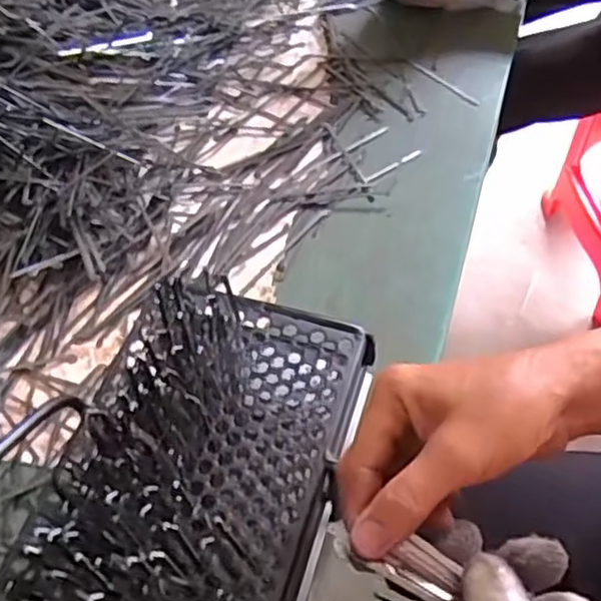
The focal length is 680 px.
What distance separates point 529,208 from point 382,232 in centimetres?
98.7

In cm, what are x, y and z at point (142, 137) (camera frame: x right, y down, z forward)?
(-15.0, -15.7, 64.6)

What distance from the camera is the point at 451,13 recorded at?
2.439 feet

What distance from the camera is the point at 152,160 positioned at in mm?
643

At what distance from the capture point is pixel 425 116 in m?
0.65

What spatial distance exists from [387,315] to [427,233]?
0.09 m

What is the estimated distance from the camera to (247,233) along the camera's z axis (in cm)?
58.6

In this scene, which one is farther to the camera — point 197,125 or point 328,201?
point 197,125

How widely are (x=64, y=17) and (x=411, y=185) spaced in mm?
429

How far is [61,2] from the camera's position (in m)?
0.75

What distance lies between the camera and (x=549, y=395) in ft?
0.97

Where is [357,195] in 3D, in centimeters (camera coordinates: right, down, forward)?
(5.1, -9.4, 59.1)

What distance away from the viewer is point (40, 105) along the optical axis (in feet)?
2.17

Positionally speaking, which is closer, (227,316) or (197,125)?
(227,316)

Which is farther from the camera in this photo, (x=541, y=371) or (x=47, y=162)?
(x=47, y=162)

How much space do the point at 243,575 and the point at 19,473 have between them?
224mm

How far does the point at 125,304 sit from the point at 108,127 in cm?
19.0

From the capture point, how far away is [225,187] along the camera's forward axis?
62.2 cm

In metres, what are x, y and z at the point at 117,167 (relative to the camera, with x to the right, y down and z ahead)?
(-0.169, -0.124, 0.629)

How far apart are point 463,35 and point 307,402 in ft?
1.80

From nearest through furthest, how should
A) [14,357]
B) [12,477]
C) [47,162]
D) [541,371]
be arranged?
[541,371]
[12,477]
[14,357]
[47,162]

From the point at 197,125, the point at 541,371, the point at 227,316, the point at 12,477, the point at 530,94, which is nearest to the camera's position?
the point at 541,371

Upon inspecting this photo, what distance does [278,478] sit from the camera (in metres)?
0.37
